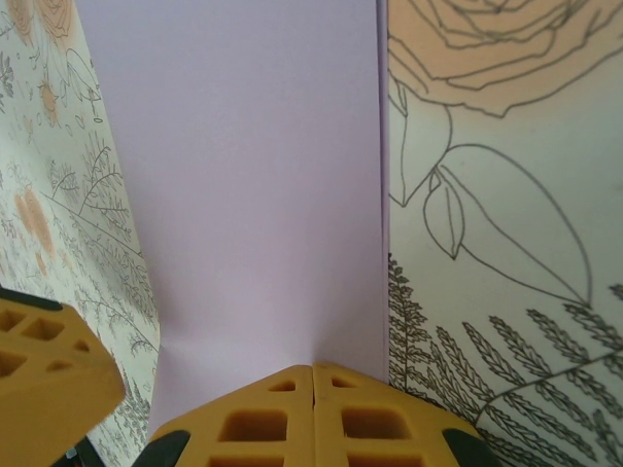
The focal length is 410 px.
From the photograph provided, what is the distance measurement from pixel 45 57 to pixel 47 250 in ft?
0.506

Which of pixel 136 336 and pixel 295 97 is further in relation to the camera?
pixel 136 336

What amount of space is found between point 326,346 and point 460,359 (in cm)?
3.1

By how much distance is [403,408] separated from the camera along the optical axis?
0.230ft

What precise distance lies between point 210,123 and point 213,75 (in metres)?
0.011

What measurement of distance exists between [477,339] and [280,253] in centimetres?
4.4

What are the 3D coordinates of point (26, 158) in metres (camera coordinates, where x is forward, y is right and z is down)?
(0.232, -0.164, -0.043)

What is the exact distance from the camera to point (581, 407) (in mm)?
53

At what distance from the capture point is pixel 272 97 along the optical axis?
7.6 cm

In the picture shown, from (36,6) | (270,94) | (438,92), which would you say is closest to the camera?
(438,92)

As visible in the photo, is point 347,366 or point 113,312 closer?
point 347,366

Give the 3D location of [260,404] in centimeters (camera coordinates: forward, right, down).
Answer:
(7.2, -0.9, 3.1)

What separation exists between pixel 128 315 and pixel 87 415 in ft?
0.232

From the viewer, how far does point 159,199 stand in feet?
0.403

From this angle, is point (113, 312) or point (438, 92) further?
point (113, 312)

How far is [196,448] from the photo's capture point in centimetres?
5.9

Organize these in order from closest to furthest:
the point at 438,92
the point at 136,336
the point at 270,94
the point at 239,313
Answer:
the point at 438,92 < the point at 270,94 < the point at 239,313 < the point at 136,336

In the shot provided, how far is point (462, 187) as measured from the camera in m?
0.056

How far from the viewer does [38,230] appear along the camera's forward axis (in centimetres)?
27.0

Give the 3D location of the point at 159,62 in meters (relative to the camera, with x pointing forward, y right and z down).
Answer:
(0.100, -0.038, -0.042)

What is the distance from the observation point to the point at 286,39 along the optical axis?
0.069 m

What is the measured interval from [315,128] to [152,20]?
2.22 inches

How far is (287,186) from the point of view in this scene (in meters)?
0.081
